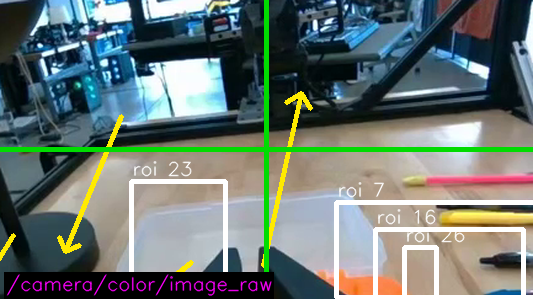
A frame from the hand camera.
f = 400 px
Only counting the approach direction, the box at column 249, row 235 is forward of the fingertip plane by 274mm.
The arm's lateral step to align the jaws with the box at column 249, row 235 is 31mm to the right.
